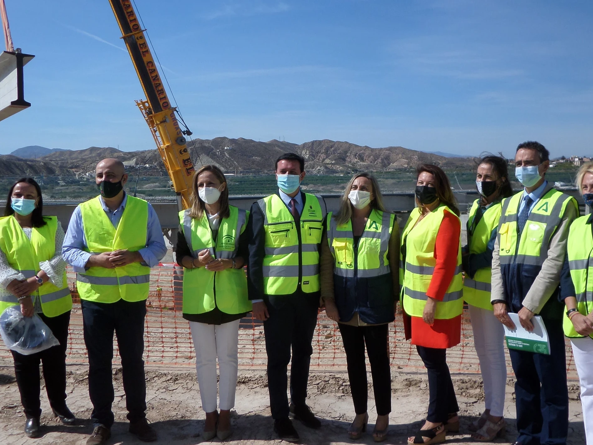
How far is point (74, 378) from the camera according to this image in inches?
215

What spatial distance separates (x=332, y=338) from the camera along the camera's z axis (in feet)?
26.9

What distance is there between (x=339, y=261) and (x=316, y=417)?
58.6 inches

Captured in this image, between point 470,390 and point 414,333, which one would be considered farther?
point 470,390

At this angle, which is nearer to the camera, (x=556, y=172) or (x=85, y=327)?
(x=85, y=327)

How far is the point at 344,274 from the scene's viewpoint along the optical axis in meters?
3.90

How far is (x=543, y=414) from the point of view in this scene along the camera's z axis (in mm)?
3510

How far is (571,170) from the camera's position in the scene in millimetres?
22574

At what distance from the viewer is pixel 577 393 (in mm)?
4974

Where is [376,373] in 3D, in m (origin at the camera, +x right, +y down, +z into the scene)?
(0.59, 1.12, 3.93)

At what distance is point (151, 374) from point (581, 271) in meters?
4.23

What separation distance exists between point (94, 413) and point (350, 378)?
1.97 m

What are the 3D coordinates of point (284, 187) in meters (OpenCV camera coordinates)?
(-0.10, -0.27, 4.05)

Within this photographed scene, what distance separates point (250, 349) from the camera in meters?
7.72

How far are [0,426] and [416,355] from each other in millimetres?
4703

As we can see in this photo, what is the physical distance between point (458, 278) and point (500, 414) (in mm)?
1140

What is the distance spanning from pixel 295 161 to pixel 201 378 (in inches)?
71.1

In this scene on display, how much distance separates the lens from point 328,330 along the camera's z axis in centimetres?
900

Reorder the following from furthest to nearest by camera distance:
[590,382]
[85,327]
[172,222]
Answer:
[172,222], [85,327], [590,382]

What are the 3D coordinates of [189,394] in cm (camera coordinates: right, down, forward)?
(-105, 167, 511)

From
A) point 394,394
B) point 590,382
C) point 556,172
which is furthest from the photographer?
point 556,172

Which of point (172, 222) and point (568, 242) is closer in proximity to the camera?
point (568, 242)

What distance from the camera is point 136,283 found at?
392cm
